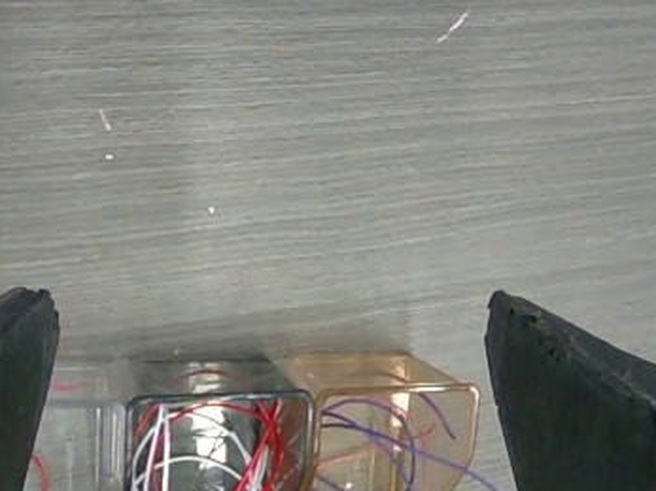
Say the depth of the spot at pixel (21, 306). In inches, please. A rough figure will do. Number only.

5

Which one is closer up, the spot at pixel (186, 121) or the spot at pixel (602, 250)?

spot at pixel (186, 121)

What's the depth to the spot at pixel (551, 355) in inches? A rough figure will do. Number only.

5

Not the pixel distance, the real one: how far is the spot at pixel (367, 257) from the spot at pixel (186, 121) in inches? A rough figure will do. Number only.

5

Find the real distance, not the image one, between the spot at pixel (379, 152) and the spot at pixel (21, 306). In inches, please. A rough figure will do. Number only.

11

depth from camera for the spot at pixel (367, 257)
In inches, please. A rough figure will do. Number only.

16

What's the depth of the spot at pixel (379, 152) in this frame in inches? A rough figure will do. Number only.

15

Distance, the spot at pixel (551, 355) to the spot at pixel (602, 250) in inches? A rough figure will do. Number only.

14

